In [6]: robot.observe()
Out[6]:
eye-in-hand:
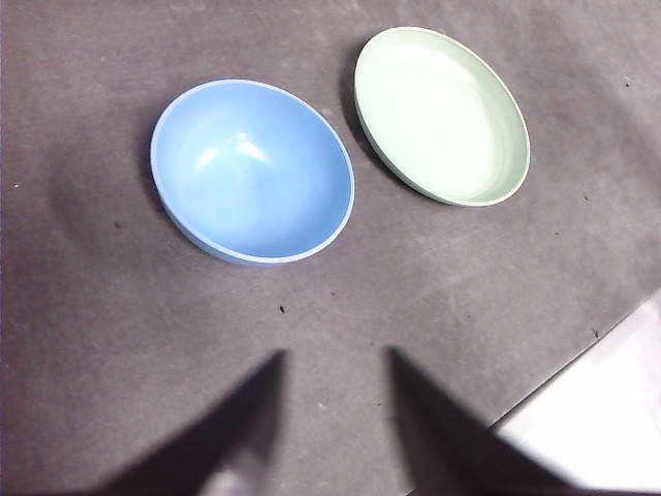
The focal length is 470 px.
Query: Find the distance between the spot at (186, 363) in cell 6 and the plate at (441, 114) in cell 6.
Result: Approximately 0.347 metres.
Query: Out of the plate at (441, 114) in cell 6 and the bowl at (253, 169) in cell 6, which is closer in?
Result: The bowl.
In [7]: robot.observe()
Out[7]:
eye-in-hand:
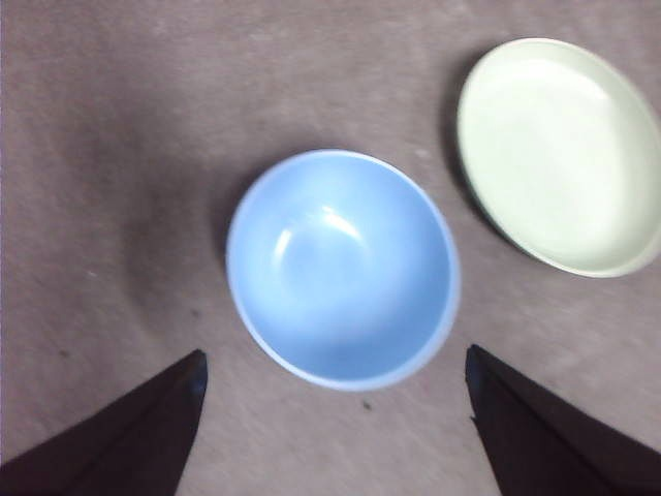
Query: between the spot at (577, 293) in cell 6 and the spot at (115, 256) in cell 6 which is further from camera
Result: It's the spot at (577, 293) in cell 6.
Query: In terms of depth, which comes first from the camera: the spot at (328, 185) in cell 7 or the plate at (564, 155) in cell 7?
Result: The spot at (328, 185) in cell 7 is closest.
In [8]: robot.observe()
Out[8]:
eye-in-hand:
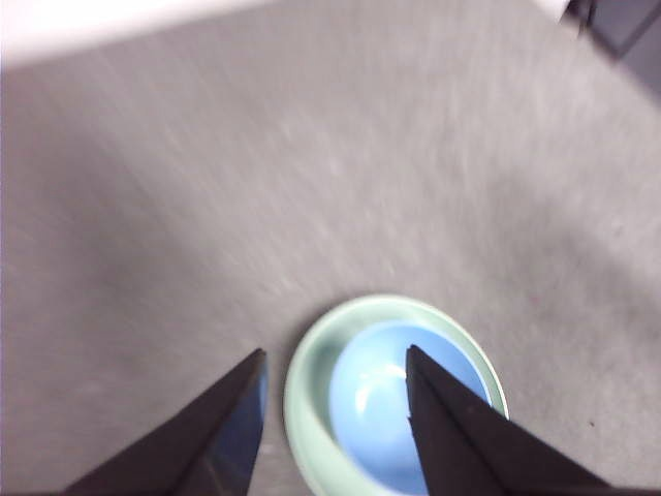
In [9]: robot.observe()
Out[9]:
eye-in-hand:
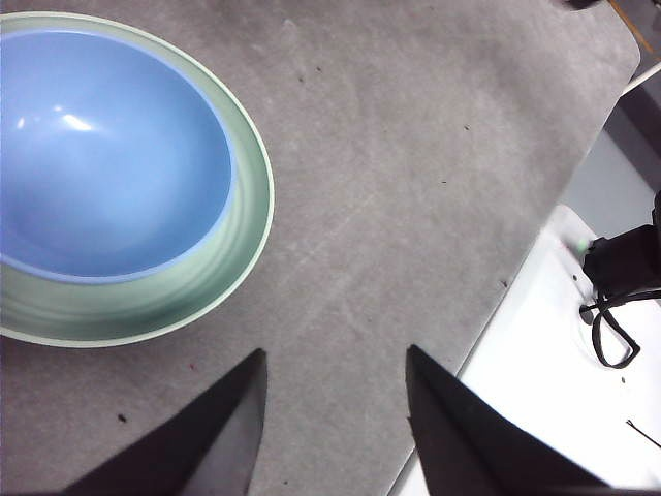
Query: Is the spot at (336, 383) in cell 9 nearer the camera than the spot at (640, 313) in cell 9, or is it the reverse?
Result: The spot at (336, 383) in cell 9 is closer to the camera.
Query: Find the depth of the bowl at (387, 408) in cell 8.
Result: Somewhere near 0.420 metres.
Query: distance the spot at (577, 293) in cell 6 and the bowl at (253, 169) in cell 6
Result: It comes to 0.346 metres.
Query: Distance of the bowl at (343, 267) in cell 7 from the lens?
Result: The depth is 0.314 metres.
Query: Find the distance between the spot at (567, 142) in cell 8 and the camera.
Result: Approximately 0.660 metres.
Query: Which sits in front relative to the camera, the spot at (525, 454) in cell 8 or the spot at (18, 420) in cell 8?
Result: It looks like the spot at (525, 454) in cell 8 is nearer.
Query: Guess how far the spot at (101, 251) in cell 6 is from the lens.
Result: That's 0.303 metres.
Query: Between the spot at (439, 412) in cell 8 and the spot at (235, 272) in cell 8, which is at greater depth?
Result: My answer is the spot at (235, 272) in cell 8.
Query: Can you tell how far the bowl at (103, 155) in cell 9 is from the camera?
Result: Close to 0.274 metres.
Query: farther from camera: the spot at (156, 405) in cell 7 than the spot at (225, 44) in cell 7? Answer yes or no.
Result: No.
